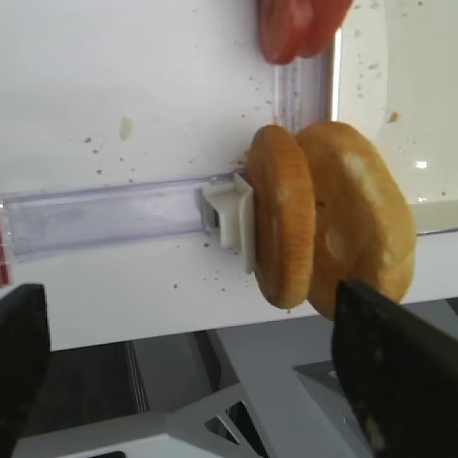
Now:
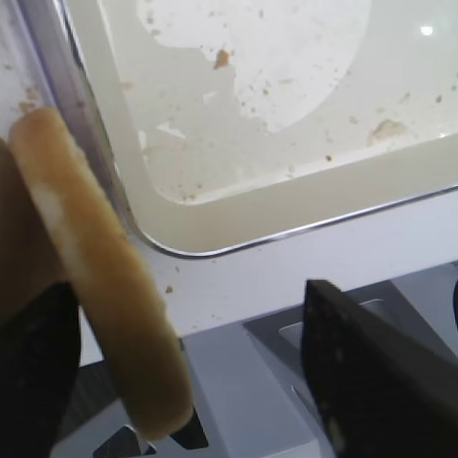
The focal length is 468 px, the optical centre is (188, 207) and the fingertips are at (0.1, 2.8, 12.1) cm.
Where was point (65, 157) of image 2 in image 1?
[365, 141]
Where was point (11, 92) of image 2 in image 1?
[265, 117]
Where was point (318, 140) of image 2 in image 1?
[439, 179]
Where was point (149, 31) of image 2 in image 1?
[356, 94]
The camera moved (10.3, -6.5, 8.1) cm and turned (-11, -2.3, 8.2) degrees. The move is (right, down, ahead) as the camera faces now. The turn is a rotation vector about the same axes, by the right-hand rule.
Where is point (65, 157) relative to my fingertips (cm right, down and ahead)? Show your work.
Match in image 1: (365, 141)
Lens distortion: small
With the camera's turn undone = (365, 141) rotated by (11, 2.3, -8.2) degrees = (378, 16)
Disparity in x = 378 - 65 = 313 px
Pixels from centre = 378 - 188 = 190 px
Depth = (focal length * move right - pixels from centre * move ahead) / disparity = (468 * 10.3 - 190 * 8.1) / 313 = (4820.4 - 1539) / 313 = 3281.4 / 313 = 10.5 cm
Right of the camera = (x - centre x) * depth / focal length = (65 - 188) * 10.5 / 468 = -2.8 cm
Down from the camera = (y - centre y) * depth / focal length = (157 - 207) * 10.5 / 468 = -1.1 cm
From the fingertips = (right, down, depth) - fingertips = (-2.8, -1.1, 10.5) - (0.1, 2.8, 12.1) = (-2.9, -3.9, -1.6) cm
Is that point where the fingertips would close? no
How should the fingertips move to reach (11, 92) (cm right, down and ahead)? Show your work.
Match in image 1: (265, 117)
Lens distortion: small
With the camera's turn undone = (265, 117) rotated by (11, 2.3, -8.2) degrees = (268, 6)
Disparity in x = 268 - 11 = 257 px
Pixels from centre = 268 - 188 = 80 px
Depth = (focal length * move right - pixels from centre * move ahead) / disparity = (468 * 10.3 - 80 * 8.1) / 257 = (4820.4 - 648) / 257 = 4172.4 / 257 = 16.2 cm
Right of the camera = (x - centre x) * depth / focal length = (11 - 188) * 16.2 / 468 = -6.1 cm
Down from the camera = (y - centre y) * depth / focal length = (92 - 207) * 16.2 / 468 = -4.0 cm
From the fingertips = (right, down, depth) - fingertips = (-6.1, -4.0, 16.2) - (0.1, 2.8, 12.1) = (-6.2, -6.8, 4.1) cm
Is that point where the fingertips would close? no
